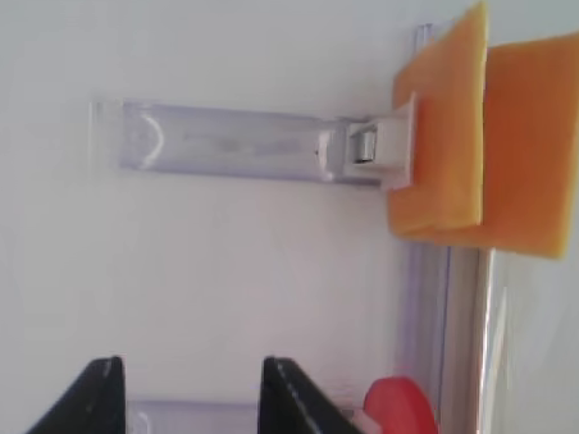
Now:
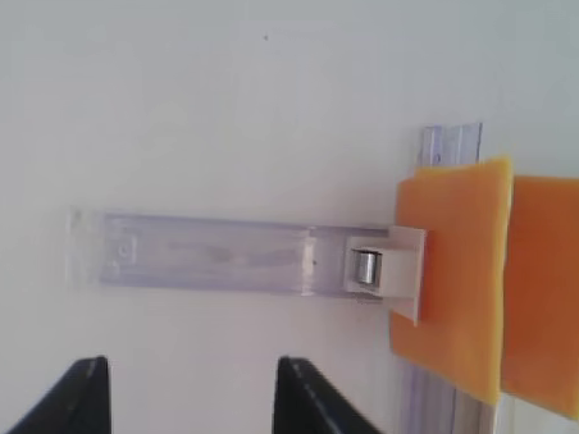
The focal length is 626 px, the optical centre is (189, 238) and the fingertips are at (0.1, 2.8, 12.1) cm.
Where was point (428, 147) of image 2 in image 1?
[421, 43]
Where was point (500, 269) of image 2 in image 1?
[480, 99]
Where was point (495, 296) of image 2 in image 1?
[474, 123]
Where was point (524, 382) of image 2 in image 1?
[508, 235]
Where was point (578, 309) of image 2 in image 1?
[554, 154]
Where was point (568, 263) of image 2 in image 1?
[544, 113]
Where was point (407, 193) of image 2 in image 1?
[401, 77]
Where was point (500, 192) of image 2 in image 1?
[478, 28]
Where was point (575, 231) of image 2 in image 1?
[549, 82]
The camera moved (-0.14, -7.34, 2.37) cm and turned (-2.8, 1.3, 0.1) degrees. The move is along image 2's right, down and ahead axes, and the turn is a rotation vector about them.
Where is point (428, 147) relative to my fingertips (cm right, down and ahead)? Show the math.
Match in image 1: (421, 43)
Lens distortion: small
Without the rotation = (421, 43) rotated by (2.8, -1.3, -0.1) degrees = (408, 10)
Parallax in y = 10 − 147 = -137 px
Pixels from centre = 10 − 238 = -228 px
Depth = (focal length × move down − pixels from centre × move ahead) ÷ parallax = (626 × (-7.34) − (-228) × 2.37) ÷ (-137) = (-4594.84 − (-540.36)) ÷ (-137) = -4054.48 ÷ (-137) = 29.6 cm
Right of the camera = (x − centre x) × depth ÷ focal length = (428 − 189) × 29.6 ÷ 626 = 11.3 cm
Down from the camera = (y − centre y) × depth ÷ focal length = (147 − 238) × 29.6 ÷ 626 = -4.3 cm
Offset = (right, down, depth) − fingertips = (11.3, -4.3, 29.6) − (0.1, 2.8, 12.1) = (11.2, -7.1, 17.5) cm
Between the fingers? no
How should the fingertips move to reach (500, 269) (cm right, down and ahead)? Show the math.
Match in image 1: (480, 99)
Lens distortion: small
Without the rotation = (480, 99) rotated by (2.8, -1.3, -0.1) degrees = (466, 68)
Parallax in y = 68 − 269 = -201 px
Pixels from centre = 68 − 238 = -170 px
Depth = (focal length × move down − pixels from centre × move ahead) ÷ parallax = (626 × (-7.34) − (-170) × 2.37) ÷ (-201) = (-4594.84 − (-402.9)) ÷ (-201) = -4191.94 ÷ (-201) = 20.9 cm
Right of the camera = (x − centre x) × depth ÷ focal length = (500 − 189) × 20.9 ÷ 626 = 10.4 cm
Down from the camera = (y − centre y) × depth ÷ focal length = (269 − 238) × 20.9 ÷ 626 = 1.0 cm
Offset = (right, down, depth) − fingertips = (10.4, 1.0, 20.9) − (0.1, 2.8, 12.1) = (10.3, -1.8, 8.8) cm
Between the fingers? no
